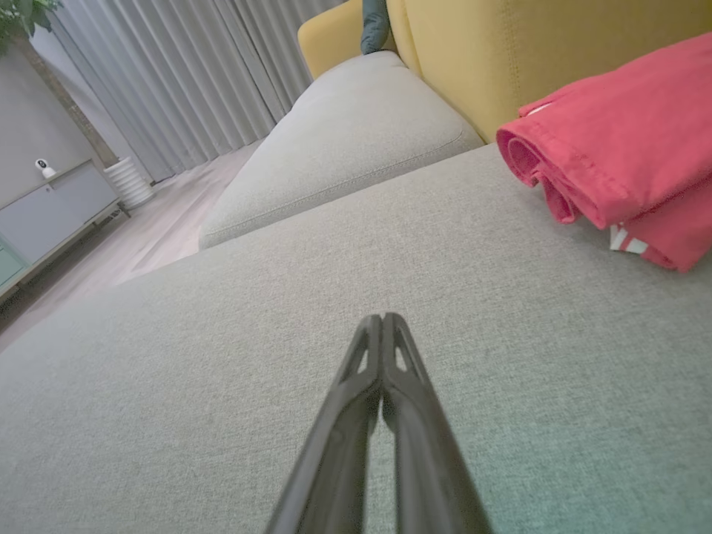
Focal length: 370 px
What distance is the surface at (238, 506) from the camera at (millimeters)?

Estimated at 165 mm.

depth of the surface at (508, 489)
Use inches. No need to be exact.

Around 5 in.

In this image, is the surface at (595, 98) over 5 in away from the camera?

yep

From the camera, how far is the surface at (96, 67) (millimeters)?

Depth: 3552 mm.

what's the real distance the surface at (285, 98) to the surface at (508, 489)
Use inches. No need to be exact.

Just about 158 in.

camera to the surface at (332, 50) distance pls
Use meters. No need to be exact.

It's 2.60 m away.

